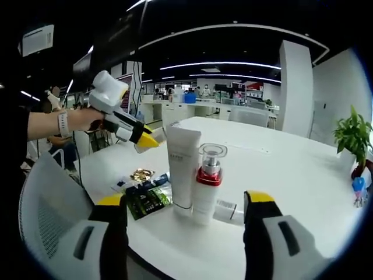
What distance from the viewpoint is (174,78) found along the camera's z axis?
5.082m

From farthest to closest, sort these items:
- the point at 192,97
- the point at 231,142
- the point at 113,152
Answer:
the point at 192,97
the point at 231,142
the point at 113,152

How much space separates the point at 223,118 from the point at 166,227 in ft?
7.586

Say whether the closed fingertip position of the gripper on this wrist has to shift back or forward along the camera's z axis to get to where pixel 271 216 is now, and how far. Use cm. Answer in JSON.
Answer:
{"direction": "back", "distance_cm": 7.2}

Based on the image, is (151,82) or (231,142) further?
(151,82)

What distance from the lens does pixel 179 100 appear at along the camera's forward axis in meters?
3.008

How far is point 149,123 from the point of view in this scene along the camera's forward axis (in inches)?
144.45

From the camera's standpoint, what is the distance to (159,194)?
283 mm

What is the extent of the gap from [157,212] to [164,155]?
0.278 meters

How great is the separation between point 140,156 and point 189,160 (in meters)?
0.350

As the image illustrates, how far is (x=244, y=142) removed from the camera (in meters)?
0.618

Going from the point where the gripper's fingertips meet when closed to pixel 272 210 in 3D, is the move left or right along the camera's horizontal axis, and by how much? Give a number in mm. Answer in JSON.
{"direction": "right", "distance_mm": 52}

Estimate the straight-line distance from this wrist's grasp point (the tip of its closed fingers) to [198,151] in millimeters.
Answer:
58

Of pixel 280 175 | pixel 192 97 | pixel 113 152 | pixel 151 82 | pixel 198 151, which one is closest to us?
pixel 198 151

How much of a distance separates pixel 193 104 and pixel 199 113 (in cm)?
51.8

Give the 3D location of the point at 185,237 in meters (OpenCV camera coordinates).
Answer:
(0.000, 0.182, 0.177)

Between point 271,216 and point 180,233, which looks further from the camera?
point 180,233

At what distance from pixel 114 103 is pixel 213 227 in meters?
0.310

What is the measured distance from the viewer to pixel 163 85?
5.016m

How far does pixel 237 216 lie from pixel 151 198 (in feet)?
0.656

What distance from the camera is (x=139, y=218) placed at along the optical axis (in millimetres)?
209

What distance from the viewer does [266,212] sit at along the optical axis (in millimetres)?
61

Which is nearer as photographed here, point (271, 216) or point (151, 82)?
point (271, 216)

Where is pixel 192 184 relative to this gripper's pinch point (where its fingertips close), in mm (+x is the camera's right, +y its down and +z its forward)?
(0, 14, 57)

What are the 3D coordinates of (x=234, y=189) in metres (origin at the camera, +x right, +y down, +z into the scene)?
(0.135, 0.136, 0.298)

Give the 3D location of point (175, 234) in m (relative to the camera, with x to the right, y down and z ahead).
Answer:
(-0.018, 0.179, 0.181)

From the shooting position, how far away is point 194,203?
0.613 feet
